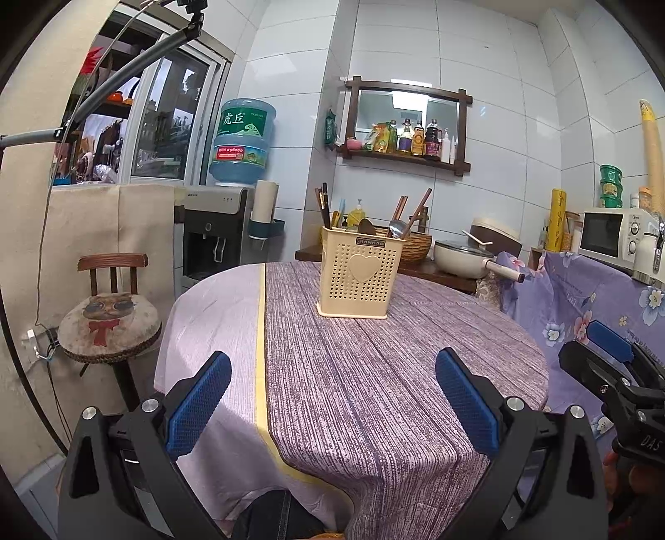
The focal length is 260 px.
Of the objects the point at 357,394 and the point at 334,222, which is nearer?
the point at 357,394

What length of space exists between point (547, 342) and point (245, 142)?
5.004 ft

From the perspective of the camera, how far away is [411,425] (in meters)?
0.212

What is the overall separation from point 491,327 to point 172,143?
1373 millimetres

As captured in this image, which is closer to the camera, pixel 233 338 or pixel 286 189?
pixel 233 338

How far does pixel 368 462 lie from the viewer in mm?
170

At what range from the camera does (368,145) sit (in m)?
1.254

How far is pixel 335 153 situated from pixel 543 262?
131.9 centimetres

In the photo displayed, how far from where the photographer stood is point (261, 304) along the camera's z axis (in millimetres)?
461

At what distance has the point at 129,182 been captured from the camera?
68.1 cm

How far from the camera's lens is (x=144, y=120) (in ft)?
2.202

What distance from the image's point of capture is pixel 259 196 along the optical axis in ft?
3.028

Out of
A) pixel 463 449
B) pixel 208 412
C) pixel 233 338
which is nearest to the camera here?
pixel 208 412

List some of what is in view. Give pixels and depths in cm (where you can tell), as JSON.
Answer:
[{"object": "wooden chair", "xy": [110, 320]}, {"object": "cream perforated utensil holder", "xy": [357, 273], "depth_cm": 43.8}, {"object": "water dispenser", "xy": [216, 236]}]

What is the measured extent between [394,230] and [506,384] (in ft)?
1.138

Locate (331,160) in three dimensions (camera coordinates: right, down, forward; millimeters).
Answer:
(-11, -654, 1308)

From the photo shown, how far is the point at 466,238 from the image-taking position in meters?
1.310

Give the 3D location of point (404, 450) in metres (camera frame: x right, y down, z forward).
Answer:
(0.062, 0.150, 0.181)
